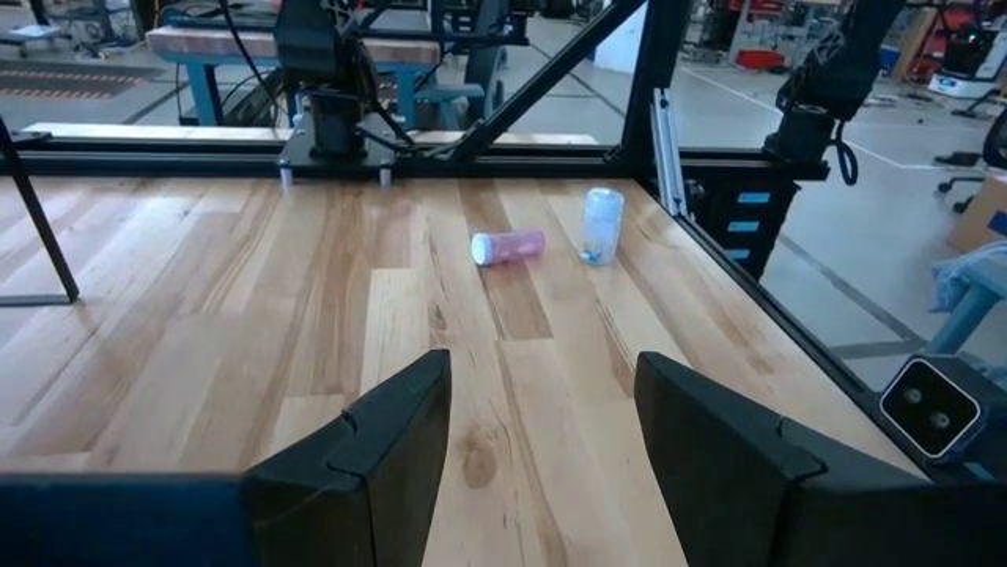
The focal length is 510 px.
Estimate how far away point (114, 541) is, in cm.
3.4
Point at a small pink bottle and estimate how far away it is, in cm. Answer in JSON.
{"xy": [505, 246], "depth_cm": 44.2}
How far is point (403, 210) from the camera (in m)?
0.53
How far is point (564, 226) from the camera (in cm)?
52.0
